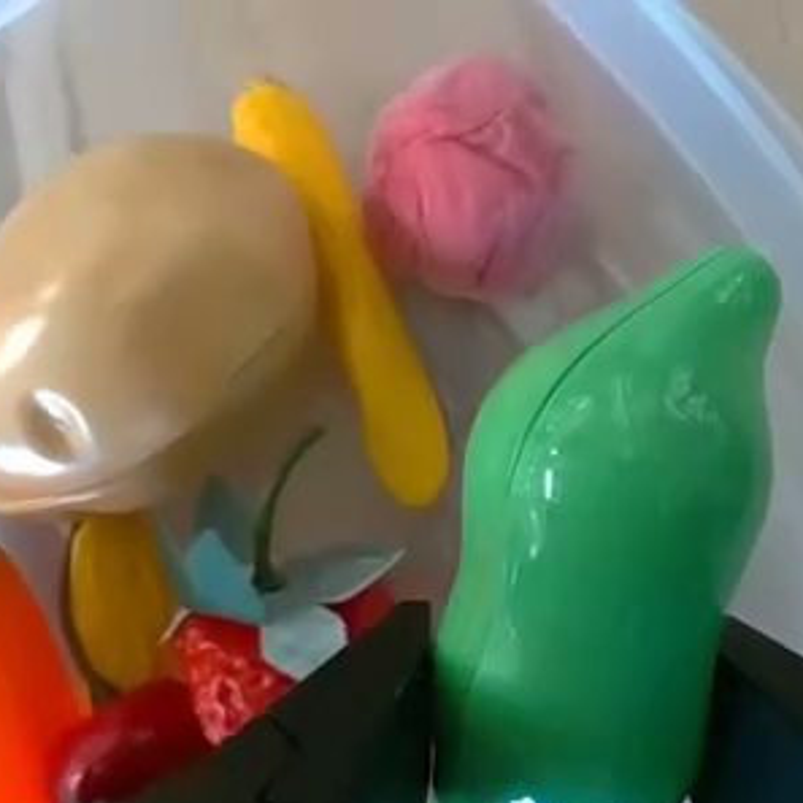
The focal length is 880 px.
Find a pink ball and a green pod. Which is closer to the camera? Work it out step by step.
Pink ball: pixel (466, 201), depth ≈ 12.0 cm
Green pod: pixel (617, 469), depth ≈ 7.7 cm
Compare the depths: 7.7 < 12.0
Closer: green pod
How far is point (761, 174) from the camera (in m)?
0.136
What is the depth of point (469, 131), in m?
0.119
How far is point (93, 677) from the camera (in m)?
0.130
